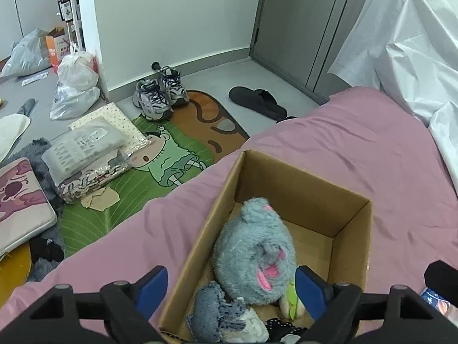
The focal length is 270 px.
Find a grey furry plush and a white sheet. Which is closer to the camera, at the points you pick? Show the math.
Grey furry plush: at (254, 251), depth ≈ 25.4 cm
White sheet: at (407, 47), depth ≈ 50.5 cm
Compare the depths: 25.4 < 50.5
Closer: grey furry plush
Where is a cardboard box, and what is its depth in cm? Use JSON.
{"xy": [328, 218], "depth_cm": 31.1}
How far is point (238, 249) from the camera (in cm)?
24.8
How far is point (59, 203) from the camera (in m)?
0.79
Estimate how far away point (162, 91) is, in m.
1.07
